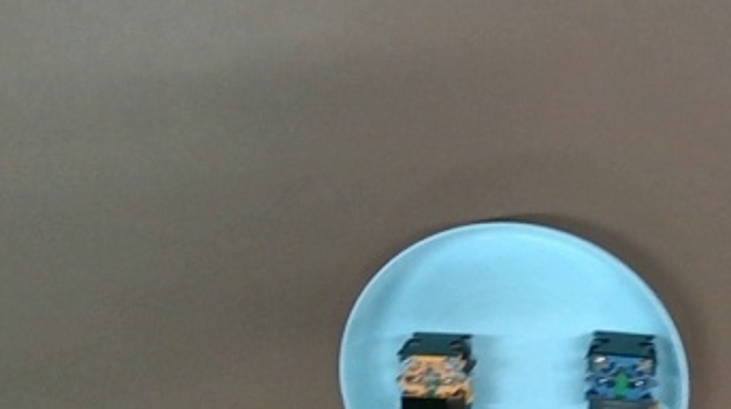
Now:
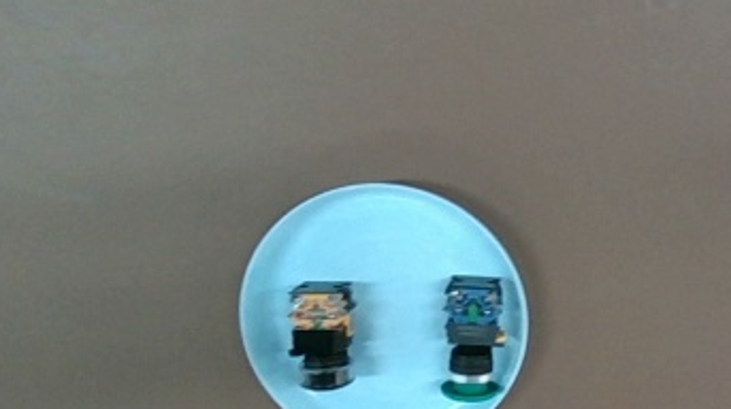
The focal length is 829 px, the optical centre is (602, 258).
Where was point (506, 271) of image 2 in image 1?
[662, 328]
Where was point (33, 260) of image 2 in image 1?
[103, 298]
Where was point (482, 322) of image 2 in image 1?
[632, 396]
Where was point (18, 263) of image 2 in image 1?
[86, 300]
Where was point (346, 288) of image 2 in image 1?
[465, 344]
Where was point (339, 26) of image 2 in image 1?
[462, 19]
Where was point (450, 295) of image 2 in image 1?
[594, 360]
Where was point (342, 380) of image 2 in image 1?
out of view
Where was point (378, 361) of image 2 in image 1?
out of view
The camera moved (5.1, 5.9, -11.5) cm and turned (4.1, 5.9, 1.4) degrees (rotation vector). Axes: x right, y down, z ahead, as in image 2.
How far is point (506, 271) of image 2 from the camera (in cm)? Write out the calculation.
Match in image 1: (662, 328)
Lens distortion: small
With the camera's turn undone = (662, 328) rotated by (-4.1, -5.9, -1.4) degrees = (579, 388)
Shift in y = 388 - 271 = 117 px
Pixels from centre = 388 - 258 = 130 px
Depth = (focal length · move down - pixels from centre · move ahead) / shift = (829 · 5.9 - 130 · (-11.5)) / 117 = (4891.1 - (-1495)) / 117 = 6386.1 / 117 = 54.6 cm
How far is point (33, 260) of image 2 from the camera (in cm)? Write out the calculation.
Match in image 1: (103, 298)
Lens distortion: too large to triangulate
Depth ≈ 53.3 cm
